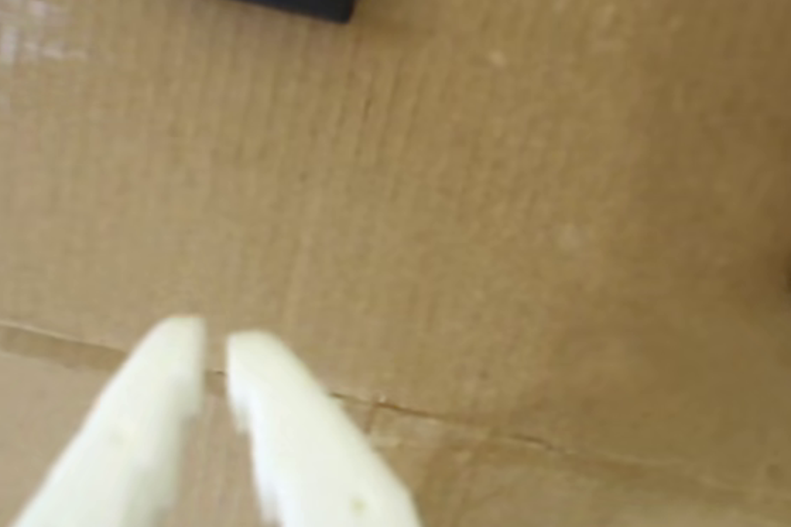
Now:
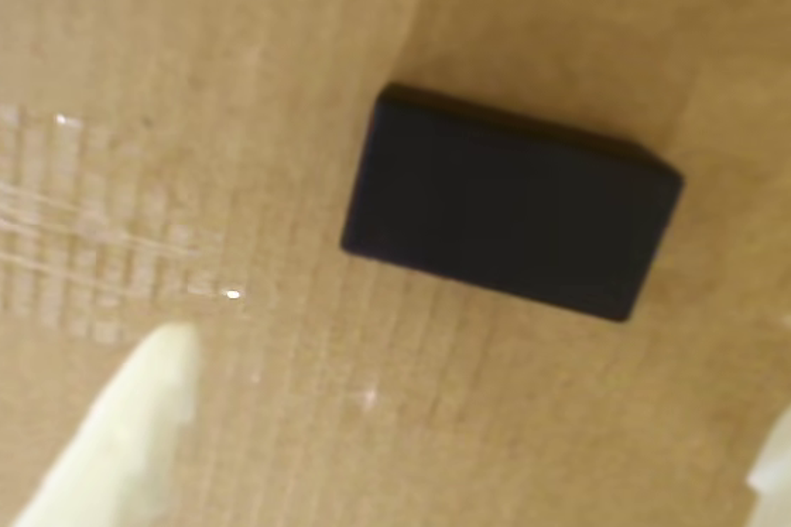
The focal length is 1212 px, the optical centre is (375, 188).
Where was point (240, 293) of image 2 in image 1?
[85, 54]
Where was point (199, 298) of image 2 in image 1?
[52, 61]
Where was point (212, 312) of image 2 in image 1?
[61, 73]
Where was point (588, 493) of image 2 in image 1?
[365, 220]
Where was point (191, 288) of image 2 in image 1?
[47, 53]
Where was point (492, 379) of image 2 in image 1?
[281, 119]
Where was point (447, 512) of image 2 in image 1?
[256, 245]
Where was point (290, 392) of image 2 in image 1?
[125, 141]
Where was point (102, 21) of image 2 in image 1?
out of view
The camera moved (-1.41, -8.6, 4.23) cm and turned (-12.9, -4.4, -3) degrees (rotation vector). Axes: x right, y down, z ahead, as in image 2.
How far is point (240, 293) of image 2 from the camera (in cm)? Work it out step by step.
Same point in image 1: (85, 54)
Lens distortion: small
With the camera's turn undone = (85, 54) rotated by (12.9, 4.4, 3) degrees = (184, -243)
Shift in y = -243 − 293 = -536 px
Pixels from centre = -243 − 188 = -431 px
Depth = (focal length × move down − pixels from centre × move ahead) ÷ shift = (1212 × (-8.6) − (-431) × 4.23) ÷ (-536) = (-10423.2 − (-1823.13)) ÷ (-536) = -8600.07 ÷ (-536) = 16.0 cm
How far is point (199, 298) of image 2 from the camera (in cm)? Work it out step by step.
Same point in image 1: (52, 61)
Lens distortion: small
With the camera's turn undone = (52, 61) rotated by (12.9, 4.4, 3) degrees = (151, -237)
Shift in y = -237 − 298 = -535 px
Pixels from centre = -237 − 188 = -425 px
Depth = (focal length × move down − pixels from centre × move ahead) ÷ shift = (1212 × (-8.6) − (-425) × 4.23) ÷ (-535) = (-10423.2 − (-1797.75)) ÷ (-535) = -8625.45 ÷ (-535) = 16.1 cm
